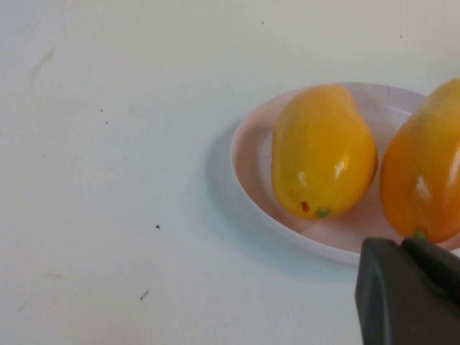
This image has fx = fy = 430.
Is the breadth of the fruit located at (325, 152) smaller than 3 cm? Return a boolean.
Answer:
false
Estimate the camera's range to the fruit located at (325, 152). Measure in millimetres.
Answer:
244
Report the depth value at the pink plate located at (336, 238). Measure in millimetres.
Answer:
270
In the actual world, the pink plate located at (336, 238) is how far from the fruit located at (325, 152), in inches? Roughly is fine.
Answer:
2
